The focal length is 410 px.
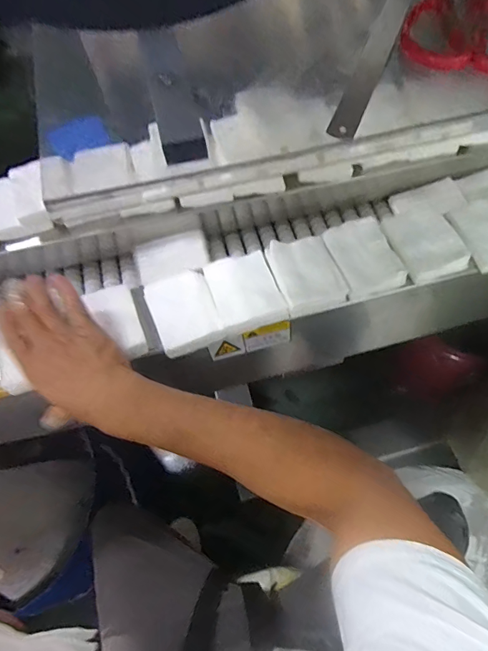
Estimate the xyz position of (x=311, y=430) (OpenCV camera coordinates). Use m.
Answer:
(0.058, 0.091, 0.343)

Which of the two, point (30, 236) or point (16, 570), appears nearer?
point (30, 236)

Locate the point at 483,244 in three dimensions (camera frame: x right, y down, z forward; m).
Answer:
(0.299, -0.100, 0.497)

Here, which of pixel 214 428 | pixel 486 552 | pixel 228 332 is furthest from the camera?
pixel 486 552

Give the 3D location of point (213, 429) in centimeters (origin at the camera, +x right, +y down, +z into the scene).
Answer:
(-2.7, 9.1, 35.5)

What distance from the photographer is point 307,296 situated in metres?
0.475

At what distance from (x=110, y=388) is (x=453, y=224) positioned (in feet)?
1.499

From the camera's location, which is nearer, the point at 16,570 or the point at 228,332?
the point at 228,332

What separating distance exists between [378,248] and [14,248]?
0.476 m

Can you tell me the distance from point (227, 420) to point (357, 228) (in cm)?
30.6

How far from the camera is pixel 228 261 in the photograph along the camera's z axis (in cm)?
51.5

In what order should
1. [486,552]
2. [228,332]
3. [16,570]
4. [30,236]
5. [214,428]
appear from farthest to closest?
[486,552]
[16,570]
[30,236]
[228,332]
[214,428]

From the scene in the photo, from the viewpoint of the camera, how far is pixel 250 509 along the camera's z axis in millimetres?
1489

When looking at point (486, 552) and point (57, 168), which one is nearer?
point (57, 168)

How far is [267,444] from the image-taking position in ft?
1.138

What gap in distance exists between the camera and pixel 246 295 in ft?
1.577

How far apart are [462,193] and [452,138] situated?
0.253 feet

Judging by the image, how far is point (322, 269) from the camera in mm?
491

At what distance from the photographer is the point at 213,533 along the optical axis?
1461 mm

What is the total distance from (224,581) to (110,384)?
41.1cm

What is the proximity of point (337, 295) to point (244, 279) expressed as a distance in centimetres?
11.0

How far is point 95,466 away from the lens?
88.7cm

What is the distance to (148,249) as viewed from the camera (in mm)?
598
